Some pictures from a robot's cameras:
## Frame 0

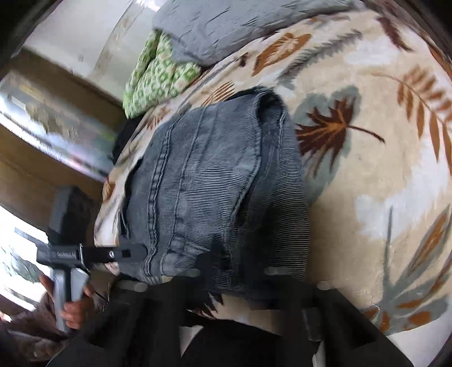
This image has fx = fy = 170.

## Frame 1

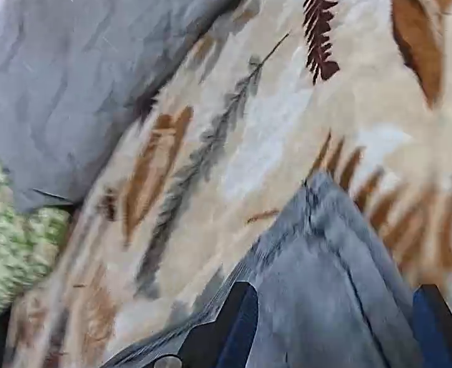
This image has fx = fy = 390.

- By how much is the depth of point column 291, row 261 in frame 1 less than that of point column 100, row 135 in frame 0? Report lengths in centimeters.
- 64.7 cm
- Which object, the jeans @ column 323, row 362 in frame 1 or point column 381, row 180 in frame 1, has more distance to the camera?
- Point column 381, row 180 in frame 1
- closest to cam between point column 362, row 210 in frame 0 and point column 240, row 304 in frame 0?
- Point column 362, row 210 in frame 0
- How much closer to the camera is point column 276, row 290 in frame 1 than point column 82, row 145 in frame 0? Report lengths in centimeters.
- 54.4 cm
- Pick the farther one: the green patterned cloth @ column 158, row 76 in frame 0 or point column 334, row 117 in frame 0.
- The green patterned cloth @ column 158, row 76 in frame 0
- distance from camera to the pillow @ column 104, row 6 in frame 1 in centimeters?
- 51.3 cm
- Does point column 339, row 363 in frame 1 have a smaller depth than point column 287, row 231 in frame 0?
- No
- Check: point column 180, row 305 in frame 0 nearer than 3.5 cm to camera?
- No
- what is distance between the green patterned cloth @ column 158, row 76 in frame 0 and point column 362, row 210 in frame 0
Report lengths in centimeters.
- 66.4 cm
